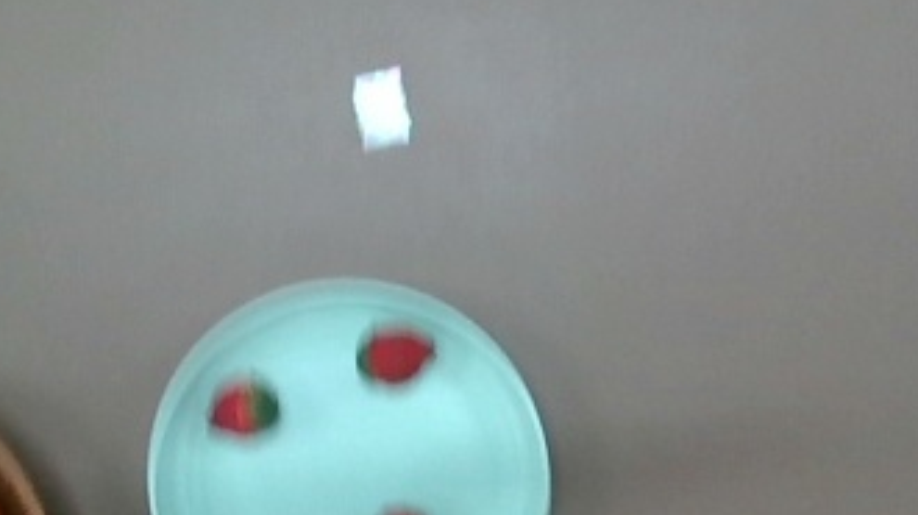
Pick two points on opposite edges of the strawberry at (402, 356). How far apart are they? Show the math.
Actual size ≈ 3.8 cm
Edge pixels: (357, 356), (432, 356)
Size in the image = 432 − 357 = 75 px
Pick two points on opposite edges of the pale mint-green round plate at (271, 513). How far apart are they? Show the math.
Actual size ≈ 19.7 cm
Edge pixels: (151, 505), (546, 461)
Size in the image = √((546 − 151)² + (505 − 461)²) = 397 px
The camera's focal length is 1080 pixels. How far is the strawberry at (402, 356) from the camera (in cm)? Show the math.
Distance from the camera = focal length × actual size / size in the image = 1080 × 3.8 / 75 = 54.7 cm
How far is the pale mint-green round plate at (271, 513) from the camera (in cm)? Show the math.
Distance from the camera = focal length × actual size / size in the image = 1080 × 19.7 / 397 = 53.6 cm
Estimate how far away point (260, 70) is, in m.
0.538
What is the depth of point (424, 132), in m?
0.544
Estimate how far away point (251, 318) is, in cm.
52.6
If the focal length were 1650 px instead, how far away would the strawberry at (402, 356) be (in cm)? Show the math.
Distance from the camera = focal length × actual size / size in the image = 1650 × 3.8 / 75 = 83.6 cm
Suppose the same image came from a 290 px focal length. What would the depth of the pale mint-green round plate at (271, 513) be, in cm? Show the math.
Distance from the camera = focal length × actual size / size in the image = 290 × 19.7 / 397 = 14.4 cm
